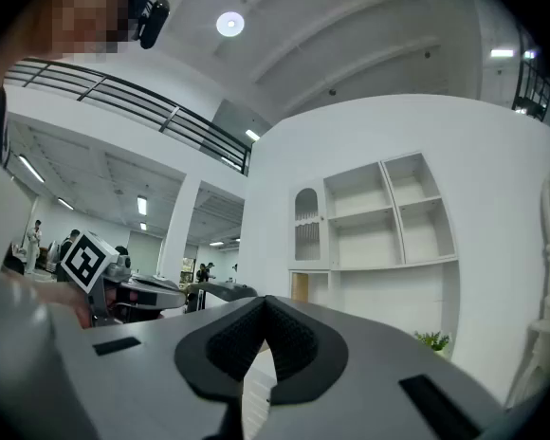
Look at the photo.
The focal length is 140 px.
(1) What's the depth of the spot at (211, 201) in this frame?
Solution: 281.3 centimeters.
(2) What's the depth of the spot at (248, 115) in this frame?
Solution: 372.7 centimeters.
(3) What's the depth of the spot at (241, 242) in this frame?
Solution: 205.2 centimeters.
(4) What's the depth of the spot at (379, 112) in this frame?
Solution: 111.8 centimeters.
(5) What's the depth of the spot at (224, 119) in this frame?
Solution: 379.6 centimeters.
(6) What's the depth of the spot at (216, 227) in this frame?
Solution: 435.4 centimeters.
